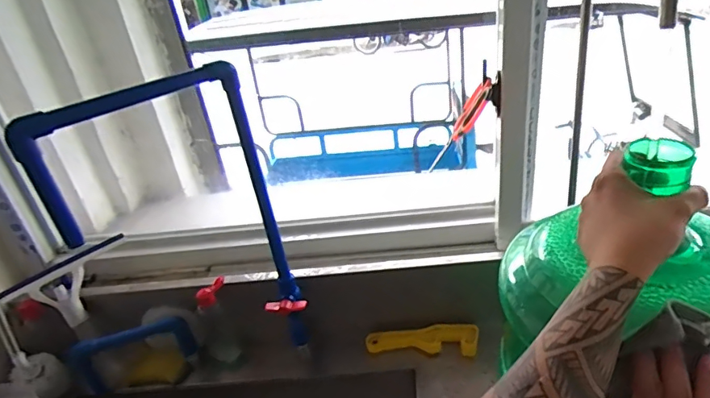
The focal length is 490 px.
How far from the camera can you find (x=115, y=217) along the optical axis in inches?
45.07

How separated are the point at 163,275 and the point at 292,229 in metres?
0.251

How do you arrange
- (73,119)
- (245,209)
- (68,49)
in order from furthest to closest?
(245,209) → (68,49) → (73,119)

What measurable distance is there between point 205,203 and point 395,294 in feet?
1.978

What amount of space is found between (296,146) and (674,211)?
2.615 metres

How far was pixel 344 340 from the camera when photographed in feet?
2.835

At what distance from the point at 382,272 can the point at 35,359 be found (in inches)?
23.33

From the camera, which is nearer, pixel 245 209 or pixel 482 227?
pixel 482 227

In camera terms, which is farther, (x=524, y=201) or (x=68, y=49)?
(x=68, y=49)

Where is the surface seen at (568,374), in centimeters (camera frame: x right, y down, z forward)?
(14.1, 11.6, 30.8)

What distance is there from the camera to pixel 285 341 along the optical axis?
856 millimetres

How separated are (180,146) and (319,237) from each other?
21.20 inches

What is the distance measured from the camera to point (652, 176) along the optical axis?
0.396 meters

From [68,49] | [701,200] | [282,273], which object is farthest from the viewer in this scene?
[68,49]

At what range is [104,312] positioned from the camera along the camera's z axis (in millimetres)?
875

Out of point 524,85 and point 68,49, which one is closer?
point 524,85

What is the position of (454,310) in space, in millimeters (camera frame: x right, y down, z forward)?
(178, 200, 849)

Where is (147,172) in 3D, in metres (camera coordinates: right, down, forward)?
(-0.519, -0.067, 1.285)

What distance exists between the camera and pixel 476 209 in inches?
35.23

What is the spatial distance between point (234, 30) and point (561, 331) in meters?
2.540

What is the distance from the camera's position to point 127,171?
1.228m

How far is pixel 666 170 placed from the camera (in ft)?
1.266

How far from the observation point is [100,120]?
0.984m
